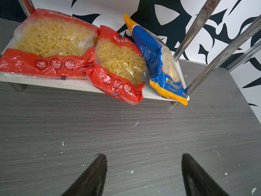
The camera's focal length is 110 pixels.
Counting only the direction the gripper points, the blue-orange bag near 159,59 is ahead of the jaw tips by 22 cm.
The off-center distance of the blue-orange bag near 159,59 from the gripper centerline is 4 cm to the right.
